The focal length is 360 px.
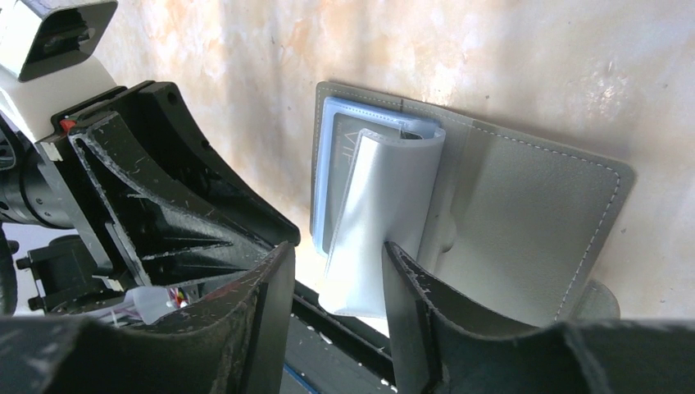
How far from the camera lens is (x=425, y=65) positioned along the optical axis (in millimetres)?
163

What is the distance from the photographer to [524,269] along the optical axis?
0.498ft

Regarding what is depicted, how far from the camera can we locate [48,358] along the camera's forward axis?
0.03m

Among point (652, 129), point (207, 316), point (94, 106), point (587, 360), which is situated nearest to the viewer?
point (587, 360)

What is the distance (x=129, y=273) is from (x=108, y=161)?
72 mm

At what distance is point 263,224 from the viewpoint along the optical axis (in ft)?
0.72

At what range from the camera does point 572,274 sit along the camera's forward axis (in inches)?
5.46

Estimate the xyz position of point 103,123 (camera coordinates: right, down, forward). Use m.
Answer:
(-0.111, -0.034, 0.159)

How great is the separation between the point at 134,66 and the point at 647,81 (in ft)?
1.68

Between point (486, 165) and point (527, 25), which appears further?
point (486, 165)

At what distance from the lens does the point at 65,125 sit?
0.16m

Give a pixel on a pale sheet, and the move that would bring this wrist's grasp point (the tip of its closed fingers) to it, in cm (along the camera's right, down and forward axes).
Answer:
(385, 213), offset (2.0, -1.4, 0.4)

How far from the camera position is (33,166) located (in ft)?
0.61

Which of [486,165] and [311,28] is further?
[311,28]

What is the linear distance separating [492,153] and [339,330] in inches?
7.14

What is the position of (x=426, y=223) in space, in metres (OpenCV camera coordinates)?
(0.040, 0.012, 0.182)

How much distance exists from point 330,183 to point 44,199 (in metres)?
0.15

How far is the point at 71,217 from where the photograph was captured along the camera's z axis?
179mm
